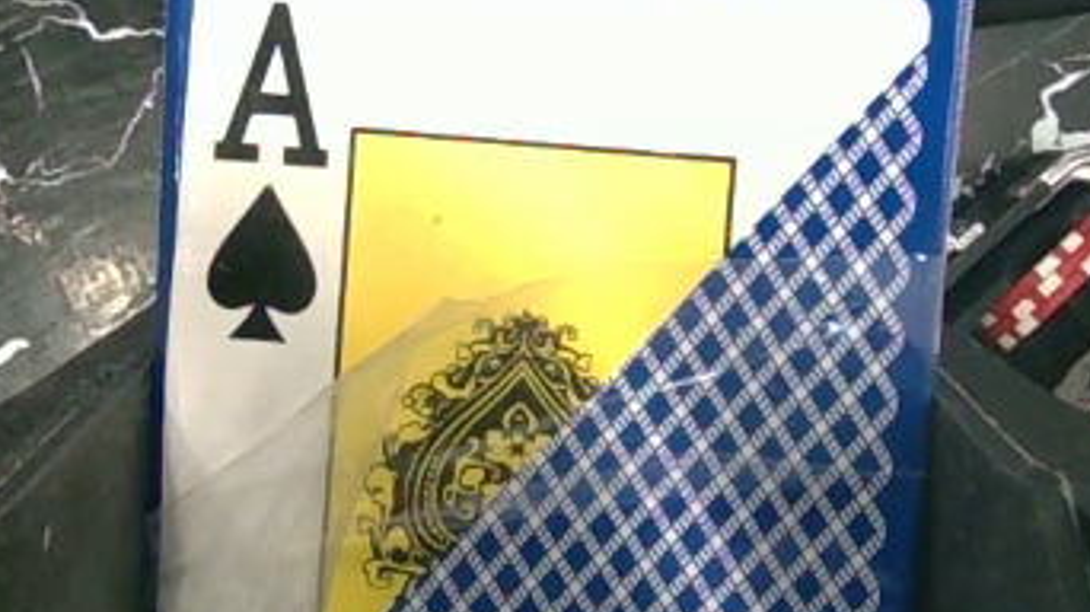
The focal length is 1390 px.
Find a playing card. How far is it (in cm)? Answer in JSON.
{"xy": [476, 94], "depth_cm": 11.1}
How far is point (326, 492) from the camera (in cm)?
11.1
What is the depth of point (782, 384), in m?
0.107
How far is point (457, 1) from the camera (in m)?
0.112
